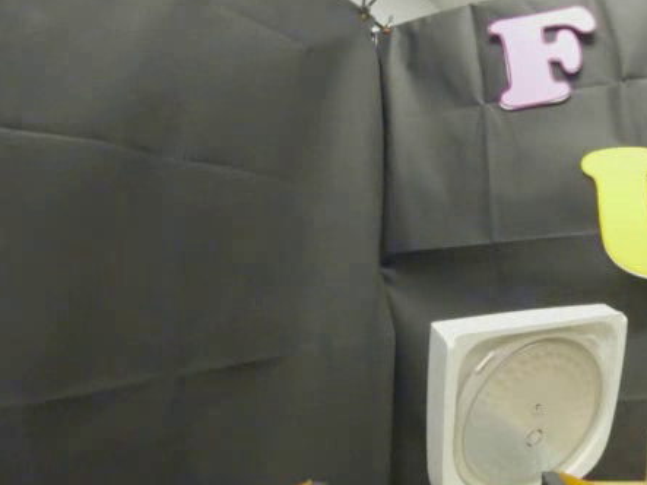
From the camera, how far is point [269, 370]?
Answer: 890 millimetres
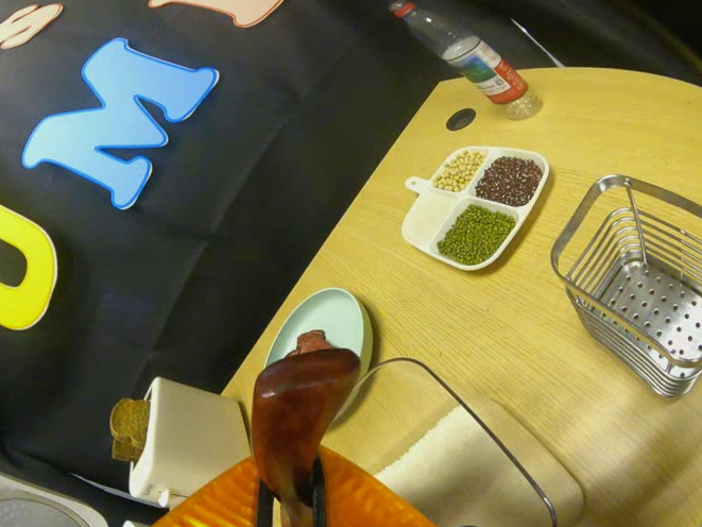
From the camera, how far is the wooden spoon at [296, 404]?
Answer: 80 millimetres
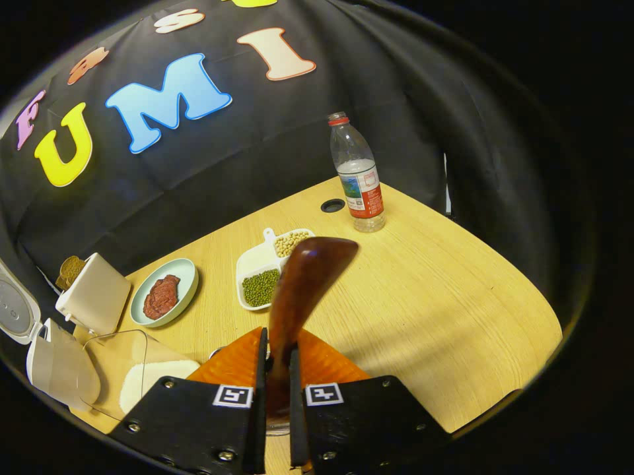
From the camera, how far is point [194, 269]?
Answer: 371 millimetres
